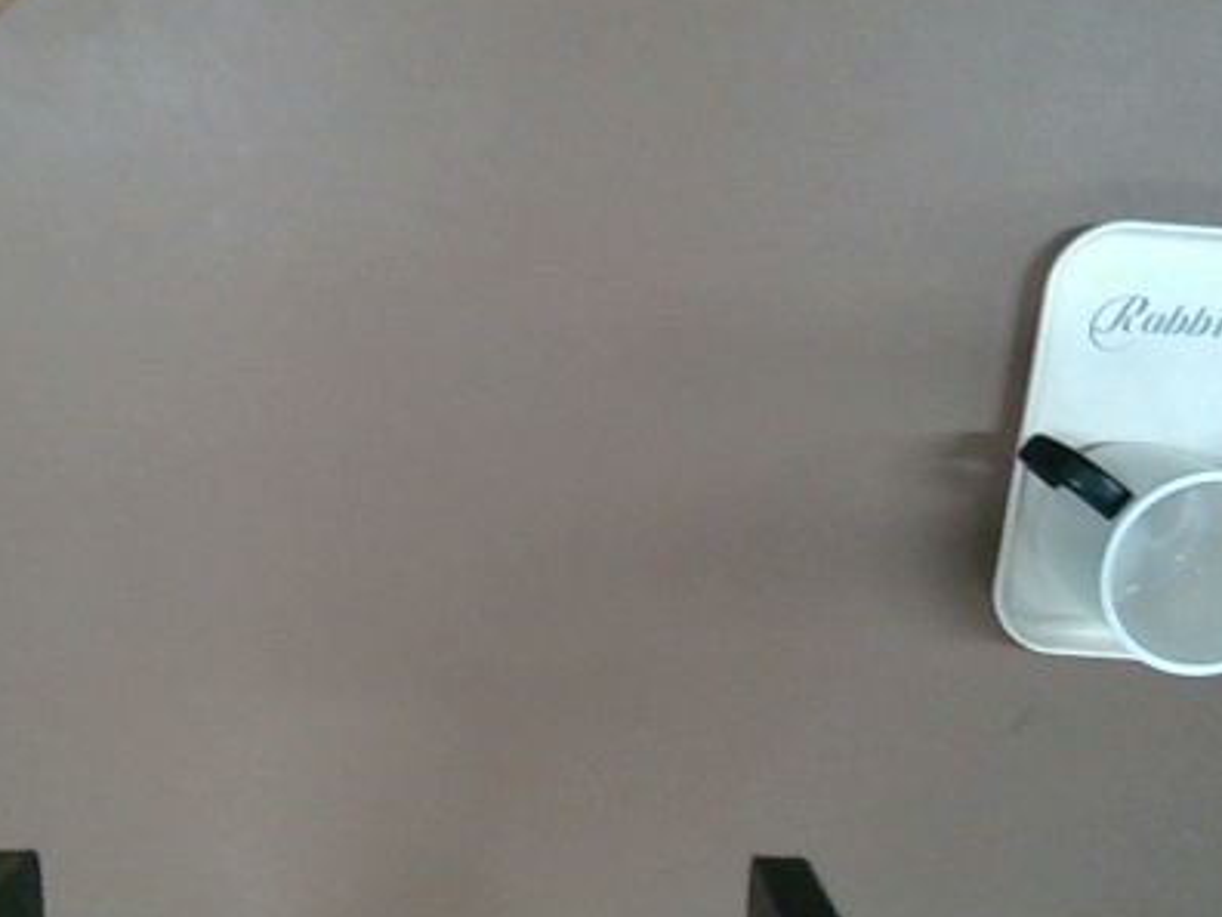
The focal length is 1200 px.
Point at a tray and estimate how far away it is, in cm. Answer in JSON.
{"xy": [1201, 328], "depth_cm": 58.8}
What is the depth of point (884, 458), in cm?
61.2
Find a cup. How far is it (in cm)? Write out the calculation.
Position in the image: (1208, 572)
Opposite edges: (1158, 667), (1174, 448)
Size in the image = √((1174 - 1158)² + (667 - 448)²) = 220 px
Real size ≈ 10.5 cm
Distance from the camera = focal length · real size / size in the image = 1200 · 10.5 / 220 = 57.3 cm
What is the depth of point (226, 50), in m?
0.58
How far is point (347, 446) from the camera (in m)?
0.62
